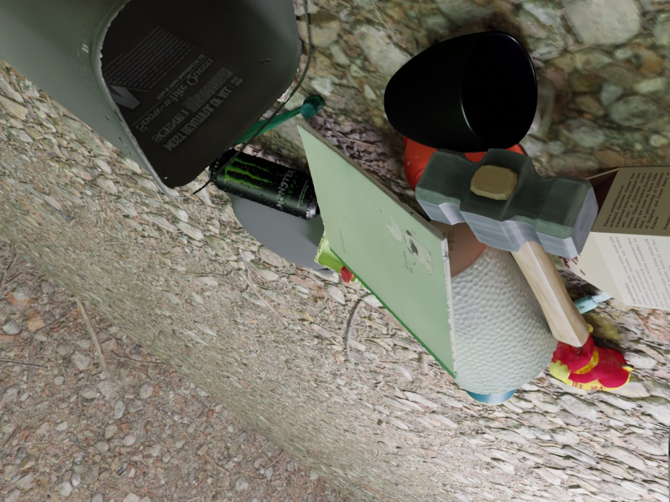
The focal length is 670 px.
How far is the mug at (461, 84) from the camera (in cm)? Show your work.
Edge pixels: (384, 92), (538, 91)
Physical size across the view ≈ 11.9 cm
Size in the image = √((538 − 384)² + (92 − 91)²) = 154 px
Depth = focal length × physical size / size in the image = 670 × 11.9 / 154 = 51.8 cm
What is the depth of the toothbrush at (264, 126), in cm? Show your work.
Edge pixels: (234, 144), (324, 100)
Physical size across the view ≈ 11.0 cm
Size in the image = √((324 − 234)² + (144 − 100)²) = 100 px
Depth = focal length × physical size / size in the image = 670 × 11.0 / 100 = 73.7 cm
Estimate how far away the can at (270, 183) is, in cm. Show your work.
Edge pixels: (209, 167), (317, 203)
Physical size across the view ≈ 13.6 cm
Size in the image = √((317 − 209)² + (203 − 167)²) = 114 px
Depth = focal length × physical size / size in the image = 670 × 13.6 / 114 = 79.9 cm
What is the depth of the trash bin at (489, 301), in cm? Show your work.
Edge pixels: (467, 228), (486, 398)
Physical size across the view ≈ 18.3 cm
Size in the image = √((486 − 467)² + (398 − 228)²) = 171 px
Depth = focal length × physical size / size in the image = 670 × 18.3 / 171 = 71.7 cm
